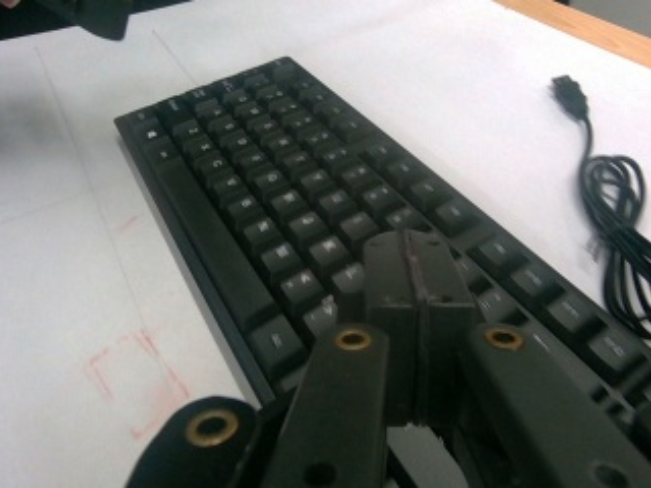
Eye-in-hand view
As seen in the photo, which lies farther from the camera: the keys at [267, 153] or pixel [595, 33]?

Pixel [595, 33].

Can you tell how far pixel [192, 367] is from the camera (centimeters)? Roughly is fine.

19 centimeters.

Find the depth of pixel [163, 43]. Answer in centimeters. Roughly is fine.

39 centimeters.

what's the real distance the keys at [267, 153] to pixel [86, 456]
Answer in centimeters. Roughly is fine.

16 centimeters.

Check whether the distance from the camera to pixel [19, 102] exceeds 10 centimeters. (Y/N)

Y.

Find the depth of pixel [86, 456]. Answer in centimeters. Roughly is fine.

17 centimeters.

